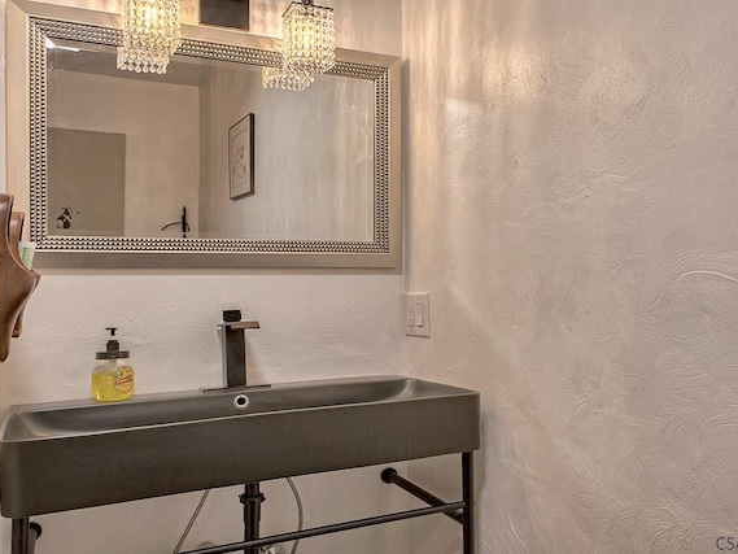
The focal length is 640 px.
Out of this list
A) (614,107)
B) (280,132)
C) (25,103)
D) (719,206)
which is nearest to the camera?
(719,206)

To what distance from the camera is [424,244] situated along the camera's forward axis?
174 cm

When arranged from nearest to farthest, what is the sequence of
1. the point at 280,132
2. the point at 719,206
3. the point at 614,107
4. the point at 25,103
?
the point at 719,206 < the point at 614,107 < the point at 25,103 < the point at 280,132

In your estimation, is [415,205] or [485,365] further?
[415,205]

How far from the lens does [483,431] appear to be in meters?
1.49

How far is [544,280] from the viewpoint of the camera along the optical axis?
1284mm

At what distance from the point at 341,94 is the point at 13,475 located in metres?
1.20

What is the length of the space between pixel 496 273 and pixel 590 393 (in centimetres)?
37

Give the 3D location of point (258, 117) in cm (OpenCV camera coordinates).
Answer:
(-28, -41, 165)

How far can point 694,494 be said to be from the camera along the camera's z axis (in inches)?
37.8

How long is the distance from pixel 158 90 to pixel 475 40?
2.54 ft

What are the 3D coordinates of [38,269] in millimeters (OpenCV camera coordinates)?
(-743, -18, 1448)

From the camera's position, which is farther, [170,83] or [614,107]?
[170,83]

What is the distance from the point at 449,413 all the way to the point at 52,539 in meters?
0.93

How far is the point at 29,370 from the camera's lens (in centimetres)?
143

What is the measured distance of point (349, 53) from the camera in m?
1.75

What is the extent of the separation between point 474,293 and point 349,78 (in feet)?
2.32

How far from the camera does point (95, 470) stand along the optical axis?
3.58ft

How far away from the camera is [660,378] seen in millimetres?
1017

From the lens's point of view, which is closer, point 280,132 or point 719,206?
point 719,206

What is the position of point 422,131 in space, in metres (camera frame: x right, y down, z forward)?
(0.15, -0.40, 1.75)

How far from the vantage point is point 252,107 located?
1647 millimetres

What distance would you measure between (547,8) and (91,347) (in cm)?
125
